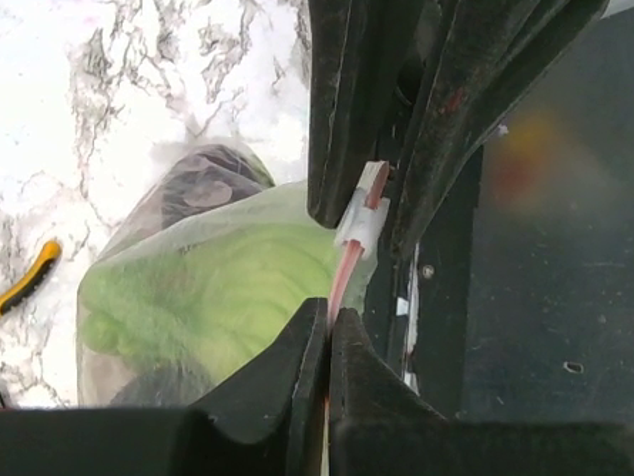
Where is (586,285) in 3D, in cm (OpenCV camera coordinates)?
(28.9, 5.1, 57.9)

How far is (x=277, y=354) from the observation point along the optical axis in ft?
0.344

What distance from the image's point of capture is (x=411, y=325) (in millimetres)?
508

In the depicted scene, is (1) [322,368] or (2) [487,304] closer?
(1) [322,368]

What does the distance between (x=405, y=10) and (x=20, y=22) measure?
42.2 centimetres

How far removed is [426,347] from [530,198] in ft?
0.638

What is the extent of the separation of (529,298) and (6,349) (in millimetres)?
462

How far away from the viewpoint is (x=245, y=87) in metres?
0.489

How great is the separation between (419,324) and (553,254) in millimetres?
175

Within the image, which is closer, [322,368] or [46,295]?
[322,368]

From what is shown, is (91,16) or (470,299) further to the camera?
(470,299)

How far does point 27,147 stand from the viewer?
43.0 centimetres

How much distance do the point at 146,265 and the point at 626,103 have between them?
594 mm

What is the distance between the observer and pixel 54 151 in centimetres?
43.5

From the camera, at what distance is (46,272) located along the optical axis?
0.414 metres

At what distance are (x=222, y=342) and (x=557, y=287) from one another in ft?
1.419

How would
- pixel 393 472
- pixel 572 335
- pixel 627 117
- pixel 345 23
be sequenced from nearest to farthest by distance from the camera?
pixel 393 472, pixel 345 23, pixel 572 335, pixel 627 117

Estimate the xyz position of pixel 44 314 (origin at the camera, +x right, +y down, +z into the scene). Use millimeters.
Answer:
(-200, 56, 419)

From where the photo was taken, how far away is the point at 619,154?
614 mm

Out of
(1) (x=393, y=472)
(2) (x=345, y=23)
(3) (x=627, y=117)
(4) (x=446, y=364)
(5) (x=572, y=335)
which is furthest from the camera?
(3) (x=627, y=117)

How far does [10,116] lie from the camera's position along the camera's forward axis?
429 millimetres

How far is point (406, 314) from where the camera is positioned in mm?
510

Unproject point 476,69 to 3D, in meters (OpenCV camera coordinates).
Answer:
(0.027, -0.028, 0.093)
